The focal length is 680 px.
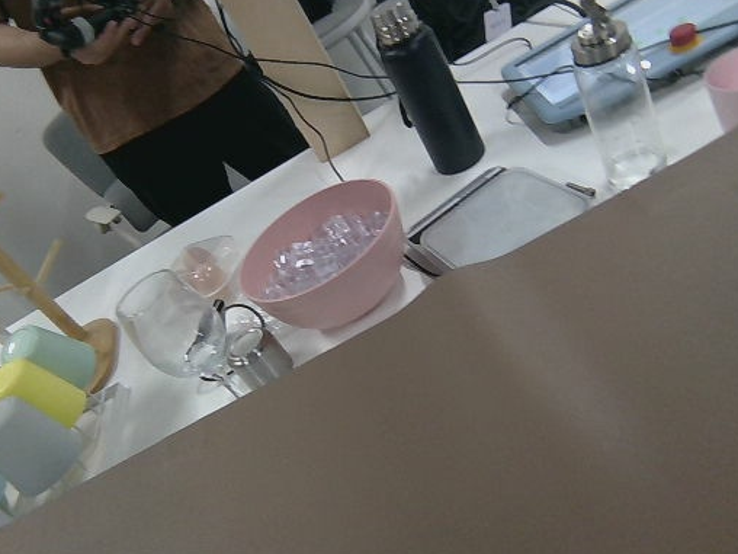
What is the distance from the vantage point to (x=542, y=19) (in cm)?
112.3

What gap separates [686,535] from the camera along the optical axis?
323 mm

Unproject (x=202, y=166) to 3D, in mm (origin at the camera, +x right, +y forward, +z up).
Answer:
(-371, 1509, 246)

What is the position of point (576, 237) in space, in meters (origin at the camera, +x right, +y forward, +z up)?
(0.158, 0.517, 0.030)

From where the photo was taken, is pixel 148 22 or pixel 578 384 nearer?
pixel 578 384

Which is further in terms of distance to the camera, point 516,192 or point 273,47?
point 273,47

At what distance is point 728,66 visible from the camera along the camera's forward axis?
0.645m

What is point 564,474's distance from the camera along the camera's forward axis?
1.239 feet

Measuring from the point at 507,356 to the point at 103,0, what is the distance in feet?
3.439

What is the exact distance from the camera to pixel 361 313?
2.347ft

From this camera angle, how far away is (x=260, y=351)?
716 mm

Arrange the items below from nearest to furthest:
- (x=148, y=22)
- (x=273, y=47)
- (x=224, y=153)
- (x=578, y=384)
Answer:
1. (x=578, y=384)
2. (x=273, y=47)
3. (x=148, y=22)
4. (x=224, y=153)

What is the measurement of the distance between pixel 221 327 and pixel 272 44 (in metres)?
0.544

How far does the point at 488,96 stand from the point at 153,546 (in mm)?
774

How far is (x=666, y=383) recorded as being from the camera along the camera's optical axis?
1.277 feet

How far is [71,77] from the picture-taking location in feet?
4.399

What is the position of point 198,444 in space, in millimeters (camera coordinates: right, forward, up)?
(-142, 560, -139)

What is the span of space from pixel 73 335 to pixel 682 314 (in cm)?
88.6

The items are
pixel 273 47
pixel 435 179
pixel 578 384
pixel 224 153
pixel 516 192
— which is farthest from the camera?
pixel 224 153

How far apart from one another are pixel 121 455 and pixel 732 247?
66.8cm

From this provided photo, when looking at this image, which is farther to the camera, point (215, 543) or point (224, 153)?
point (224, 153)

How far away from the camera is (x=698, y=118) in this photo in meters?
0.725

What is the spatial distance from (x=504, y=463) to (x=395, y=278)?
1.133 ft
